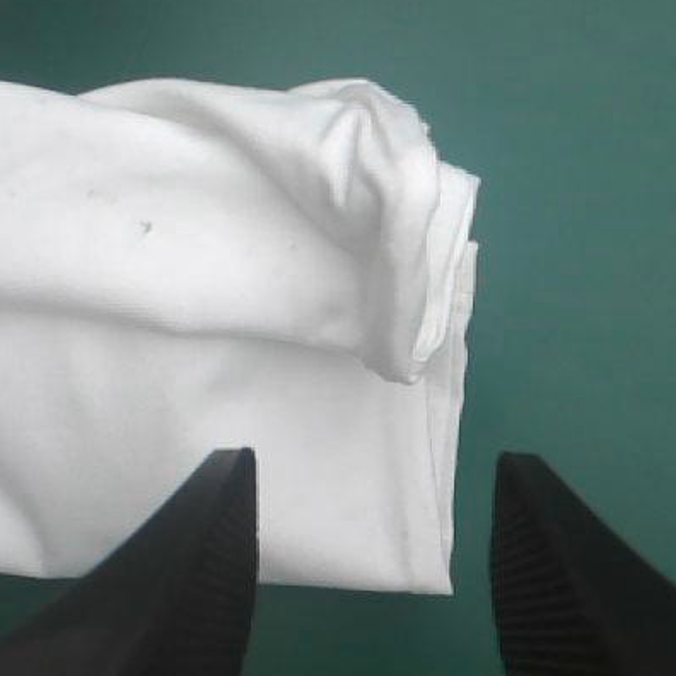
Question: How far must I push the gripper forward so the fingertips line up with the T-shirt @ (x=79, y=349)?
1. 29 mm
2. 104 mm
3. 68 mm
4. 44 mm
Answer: 2

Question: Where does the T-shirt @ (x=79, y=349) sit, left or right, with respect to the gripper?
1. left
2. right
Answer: 1

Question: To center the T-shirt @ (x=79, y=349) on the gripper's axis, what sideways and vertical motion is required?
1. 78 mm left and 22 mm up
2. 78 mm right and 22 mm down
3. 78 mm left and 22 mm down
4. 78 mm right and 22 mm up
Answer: 3

